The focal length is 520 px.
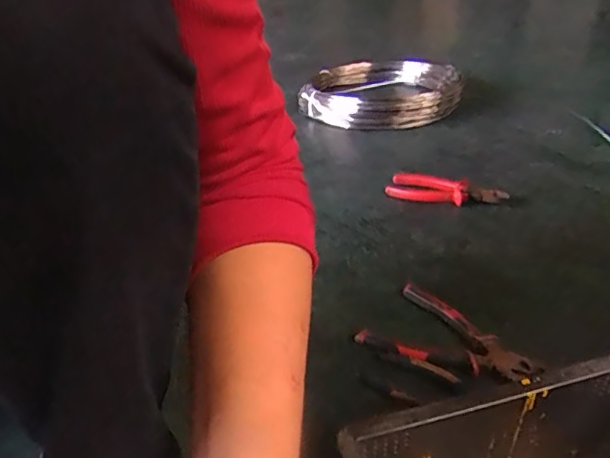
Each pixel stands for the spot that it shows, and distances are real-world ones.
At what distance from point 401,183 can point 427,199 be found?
0.172 feet

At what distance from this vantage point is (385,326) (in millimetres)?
604

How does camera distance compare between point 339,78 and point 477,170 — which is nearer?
point 477,170

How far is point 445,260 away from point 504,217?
0.503 feet

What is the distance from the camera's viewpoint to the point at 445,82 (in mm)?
1163

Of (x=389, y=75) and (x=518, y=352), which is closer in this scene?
(x=518, y=352)

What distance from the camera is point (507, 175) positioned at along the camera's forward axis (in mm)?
934

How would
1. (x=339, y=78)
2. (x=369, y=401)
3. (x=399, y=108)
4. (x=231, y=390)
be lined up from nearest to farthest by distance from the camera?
(x=231, y=390)
(x=369, y=401)
(x=399, y=108)
(x=339, y=78)

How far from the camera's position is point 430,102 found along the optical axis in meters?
1.11

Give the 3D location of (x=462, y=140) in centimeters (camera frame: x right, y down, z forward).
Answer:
(31.1, -17.4, 103.6)

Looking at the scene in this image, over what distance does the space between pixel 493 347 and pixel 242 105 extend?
16.41 inches

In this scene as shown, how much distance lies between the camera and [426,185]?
87.8 centimetres

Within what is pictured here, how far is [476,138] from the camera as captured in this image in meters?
1.04

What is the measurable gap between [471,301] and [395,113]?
526mm

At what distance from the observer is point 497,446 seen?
391 millimetres

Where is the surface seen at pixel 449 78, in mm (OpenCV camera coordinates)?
(319, -334, 1157)

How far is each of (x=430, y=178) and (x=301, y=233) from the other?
2.136 ft

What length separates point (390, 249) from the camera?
751 millimetres

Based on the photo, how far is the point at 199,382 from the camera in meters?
0.23

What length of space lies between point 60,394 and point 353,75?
3.789ft

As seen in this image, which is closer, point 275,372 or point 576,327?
point 275,372

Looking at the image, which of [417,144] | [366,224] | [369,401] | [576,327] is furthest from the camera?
[417,144]

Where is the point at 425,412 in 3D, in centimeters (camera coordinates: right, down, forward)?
(8.0, 12.2, 34.6)
